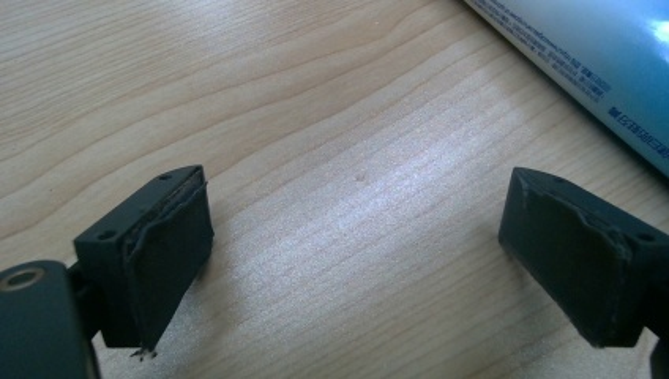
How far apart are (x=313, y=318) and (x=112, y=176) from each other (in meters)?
0.079

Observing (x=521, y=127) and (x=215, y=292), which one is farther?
(x=521, y=127)

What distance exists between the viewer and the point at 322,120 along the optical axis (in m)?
0.120

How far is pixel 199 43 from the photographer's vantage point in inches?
5.23

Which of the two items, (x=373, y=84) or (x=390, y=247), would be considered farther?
(x=373, y=84)

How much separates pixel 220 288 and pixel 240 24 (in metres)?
0.103

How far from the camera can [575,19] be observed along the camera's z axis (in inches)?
4.27

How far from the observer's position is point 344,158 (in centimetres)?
11.4

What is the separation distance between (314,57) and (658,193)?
12.7cm

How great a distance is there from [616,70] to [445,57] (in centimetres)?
5.4

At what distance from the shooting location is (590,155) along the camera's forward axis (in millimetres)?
117

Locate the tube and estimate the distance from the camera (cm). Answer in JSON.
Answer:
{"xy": [600, 63], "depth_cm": 10.7}

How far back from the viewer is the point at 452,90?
0.126 meters

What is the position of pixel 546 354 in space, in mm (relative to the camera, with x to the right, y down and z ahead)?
(58, 45, 93)

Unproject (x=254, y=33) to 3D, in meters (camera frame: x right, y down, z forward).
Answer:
(-0.032, -0.062, 0.135)

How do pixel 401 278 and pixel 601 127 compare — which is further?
pixel 601 127

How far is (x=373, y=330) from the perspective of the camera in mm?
94

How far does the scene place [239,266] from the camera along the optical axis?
100 mm
